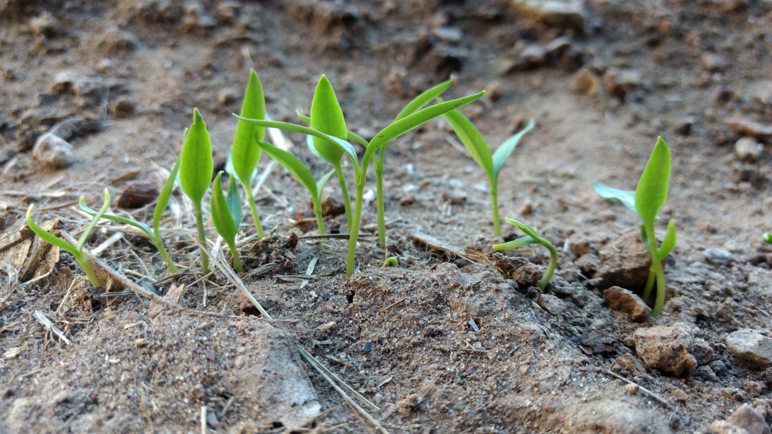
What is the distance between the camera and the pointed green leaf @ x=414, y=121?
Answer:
Roughly 19.8 centimeters.
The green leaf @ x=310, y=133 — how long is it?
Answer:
Roughly 2.9 centimeters.
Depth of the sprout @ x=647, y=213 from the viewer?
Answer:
Roughly 21.8 centimeters.
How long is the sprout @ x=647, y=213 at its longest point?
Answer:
Roughly 4.5 centimeters.
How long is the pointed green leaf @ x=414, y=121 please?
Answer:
Roughly 3.2 centimeters.
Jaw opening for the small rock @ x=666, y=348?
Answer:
Roughly 1.6 centimeters.
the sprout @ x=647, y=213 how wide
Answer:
Roughly 2.0 centimeters.
